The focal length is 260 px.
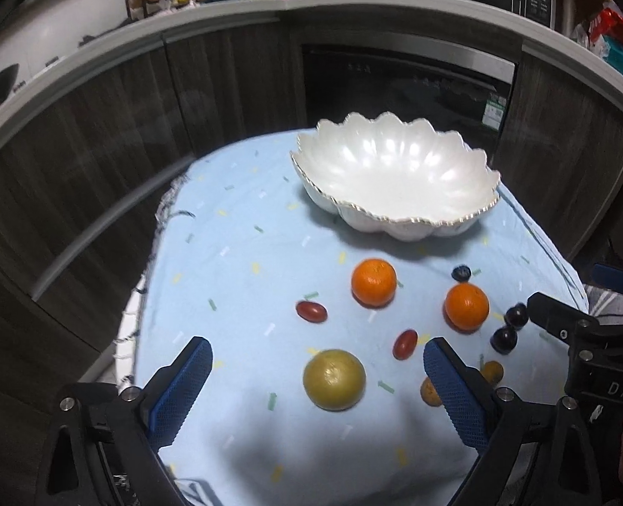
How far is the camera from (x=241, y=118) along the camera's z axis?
670 mm

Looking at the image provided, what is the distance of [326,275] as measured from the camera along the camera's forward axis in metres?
0.273

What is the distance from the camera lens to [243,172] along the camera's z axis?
0.420 metres

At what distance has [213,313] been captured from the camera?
24.9 centimetres

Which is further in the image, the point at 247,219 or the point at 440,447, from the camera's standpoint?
the point at 247,219

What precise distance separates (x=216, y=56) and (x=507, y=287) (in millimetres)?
755

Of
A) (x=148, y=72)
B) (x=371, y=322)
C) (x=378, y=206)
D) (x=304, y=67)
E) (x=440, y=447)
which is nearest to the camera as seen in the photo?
(x=440, y=447)

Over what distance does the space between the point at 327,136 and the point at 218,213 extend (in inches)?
8.05

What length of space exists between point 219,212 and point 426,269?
0.916ft

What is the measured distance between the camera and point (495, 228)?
0.300 m

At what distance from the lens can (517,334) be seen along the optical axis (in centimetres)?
20.1

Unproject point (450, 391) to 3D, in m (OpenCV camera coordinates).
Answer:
(0.051, 0.051, 0.077)

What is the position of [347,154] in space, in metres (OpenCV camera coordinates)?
(0.057, -0.161, 0.405)

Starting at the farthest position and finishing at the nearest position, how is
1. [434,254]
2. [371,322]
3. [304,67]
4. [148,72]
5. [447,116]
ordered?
[304,67] > [447,116] > [148,72] > [434,254] > [371,322]

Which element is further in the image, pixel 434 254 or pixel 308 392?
pixel 434 254

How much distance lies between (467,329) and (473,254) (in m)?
0.113

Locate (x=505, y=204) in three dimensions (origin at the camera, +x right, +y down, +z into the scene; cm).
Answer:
(30.6, -8.1, 33.0)

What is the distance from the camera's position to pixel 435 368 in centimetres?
9.3

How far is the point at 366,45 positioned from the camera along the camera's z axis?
0.504 meters

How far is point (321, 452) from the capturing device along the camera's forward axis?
0.158 meters

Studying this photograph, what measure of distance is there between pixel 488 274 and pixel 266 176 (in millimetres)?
350

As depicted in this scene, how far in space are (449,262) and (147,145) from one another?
65.0 cm

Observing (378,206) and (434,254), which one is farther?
(378,206)
